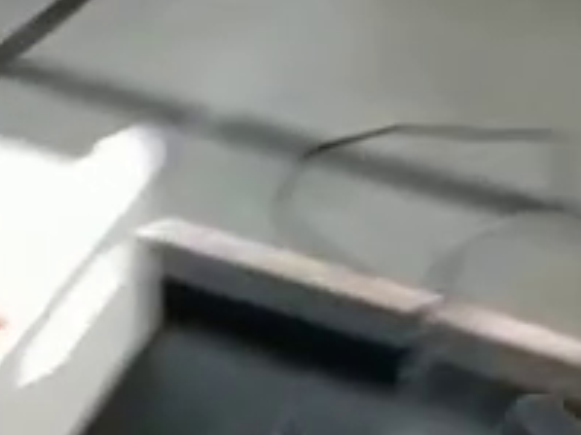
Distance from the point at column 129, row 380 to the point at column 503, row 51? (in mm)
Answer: 1843 mm
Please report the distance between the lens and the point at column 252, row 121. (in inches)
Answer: 74.6 in
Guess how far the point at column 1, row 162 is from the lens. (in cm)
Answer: 38.0 cm
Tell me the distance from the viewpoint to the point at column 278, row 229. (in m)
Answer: 1.665 m
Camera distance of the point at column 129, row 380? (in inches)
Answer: 14.6 in
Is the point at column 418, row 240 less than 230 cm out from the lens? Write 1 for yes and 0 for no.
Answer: 1
